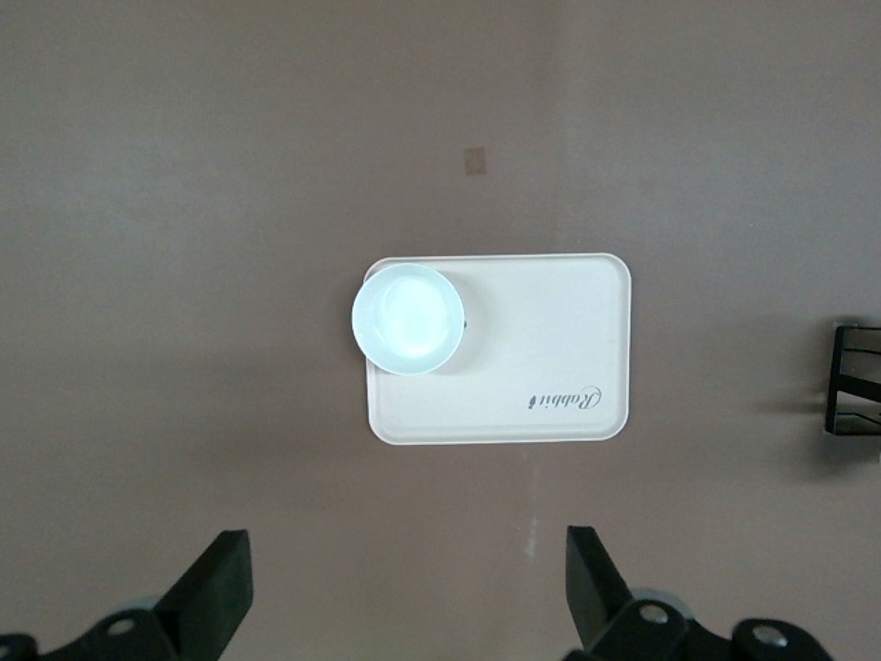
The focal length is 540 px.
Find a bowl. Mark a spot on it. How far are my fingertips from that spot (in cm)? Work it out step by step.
Where the fingertips would meet: at (411, 538), depth ≈ 16.4 cm
Bowl: at (408, 313), depth ≈ 60.3 cm
Ahead = object depth - fingertip depth = 60.3 - 16.4 = 43.9 cm
Right of the fingertips ≈ -3.1 cm
Down from the fingertips ≈ -8.8 cm
Total distance = √(ahead² + right² + down²) = √(43.9² + (-3.1)² + (-8.8)²) = 44.9 cm
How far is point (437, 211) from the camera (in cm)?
60.4
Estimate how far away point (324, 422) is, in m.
0.636
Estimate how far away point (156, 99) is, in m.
0.588
